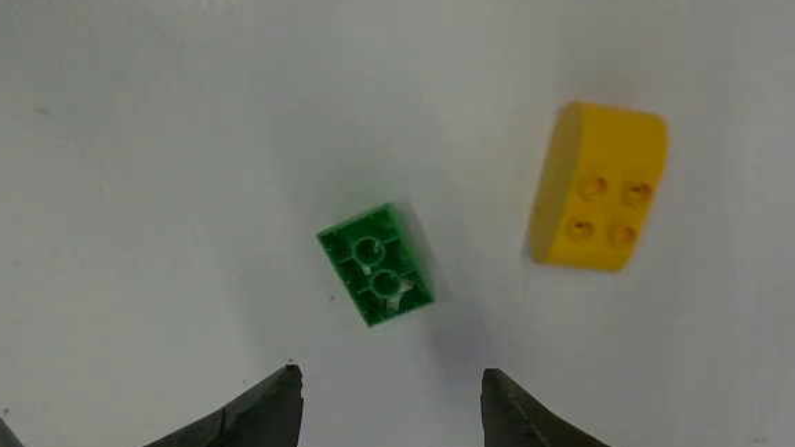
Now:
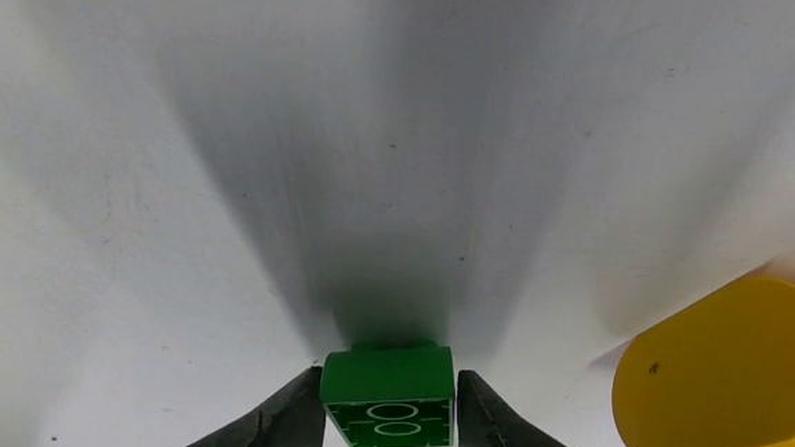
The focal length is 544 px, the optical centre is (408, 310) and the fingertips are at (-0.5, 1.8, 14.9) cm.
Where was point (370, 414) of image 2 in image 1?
[356, 257]
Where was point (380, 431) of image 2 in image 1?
[375, 290]
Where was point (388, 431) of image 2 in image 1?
[381, 291]
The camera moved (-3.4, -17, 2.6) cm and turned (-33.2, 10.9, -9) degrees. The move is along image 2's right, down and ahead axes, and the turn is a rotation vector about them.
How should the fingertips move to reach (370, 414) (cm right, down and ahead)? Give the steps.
Same point in image 1: (356, 257)
Lens distortion: small
Corrected for the turn = (356, 257) rotated by (33.2, -10.9, 9) degrees = (257, -160)
Disparity in y = -160 - 414 = -574 px
Pixels from centre = -160 - 310 = -470 px
Depth = (focal length × move down - pixels from centre × move ahead) / disparity = (544 × (-17) - (-470) × 2.6) / (-574) = (-9248 - (-1222)) / (-574) = -8026 / (-574) = 14.0 cm
Right of the camera = (x - centre x) × depth / focal length = (370 - 408) × 14.0 / 544 = -1.0 cm
Down from the camera = (y - centre y) × depth / focal length = (414 - 310) × 14.0 / 544 = 2.7 cm
Offset = (right, down, depth) - fingertips = (-1.0, 2.7, 14.0) - (-0.5, 1.8, 14.9) = (-0.5, 0.9, -0.9) cm
If I closed now, would that point be between the fingertips? yes
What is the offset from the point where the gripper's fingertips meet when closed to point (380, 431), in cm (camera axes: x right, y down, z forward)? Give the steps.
Same point in image 1: (375, 290)
Lens distortion: small
Corrected for the turn = (375, 290) rotated by (33.2, -10.9, 9) degrees = (280, -99)
Disparity in y = -99 - 431 = -530 px
Pixels from centre = -99 - 310 = -409 px
Depth = (focal length × move down - pixels from centre × move ahead) / disparity = (544 × (-17) - (-409) × 2.6) / (-530) = (-9248 - (-1063.4)) / (-530) = -8184.6 / (-530) = 15.4 cm
Right of the camera = (x - centre x) × depth / focal length = (380 - 408) × 15.4 / 544 = -0.8 cm
Down from the camera = (y - centre y) × depth / focal length = (431 - 310) × 15.4 / 544 = 3.4 cm
Offset = (right, down, depth) - fingertips = (-0.8, 3.4, 15.4) - (-0.5, 1.8, 14.9) = (-0.3, 1.6, 0.5) cm
If I closed now, would that point be between the fingertips? maybe
